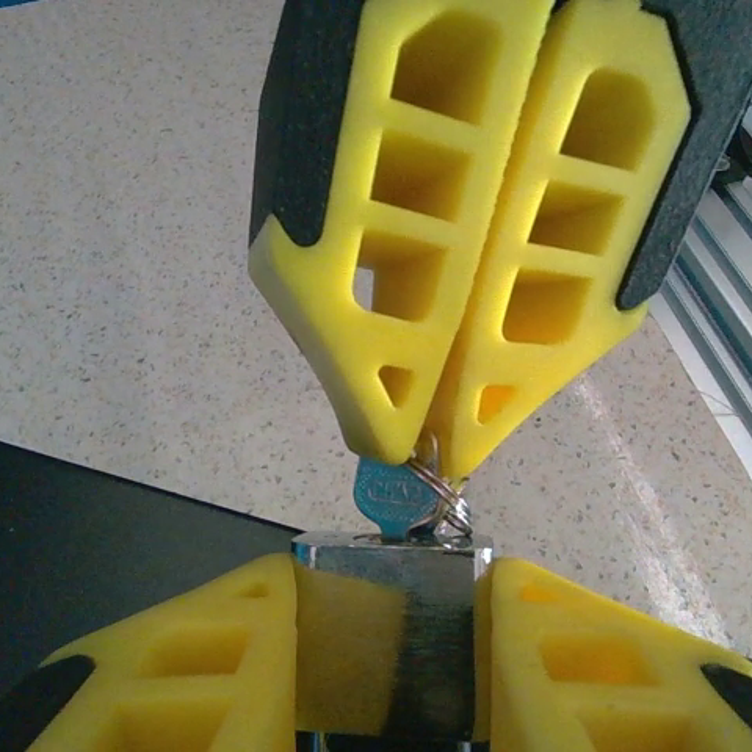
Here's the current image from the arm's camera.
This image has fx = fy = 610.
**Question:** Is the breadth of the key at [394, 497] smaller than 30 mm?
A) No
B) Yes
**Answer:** B

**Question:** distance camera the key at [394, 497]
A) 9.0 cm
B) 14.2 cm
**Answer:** A

